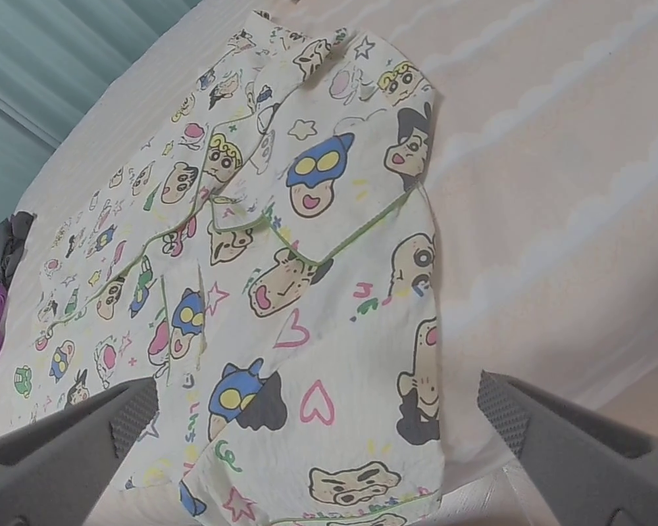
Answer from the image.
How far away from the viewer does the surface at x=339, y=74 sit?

28.0 cm

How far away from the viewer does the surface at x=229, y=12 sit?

60.2 cm

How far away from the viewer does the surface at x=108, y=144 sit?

63.5 cm

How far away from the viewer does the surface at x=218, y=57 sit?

48.0 cm

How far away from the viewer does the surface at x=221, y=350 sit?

20.3 cm

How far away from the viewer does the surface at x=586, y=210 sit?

14.1 cm

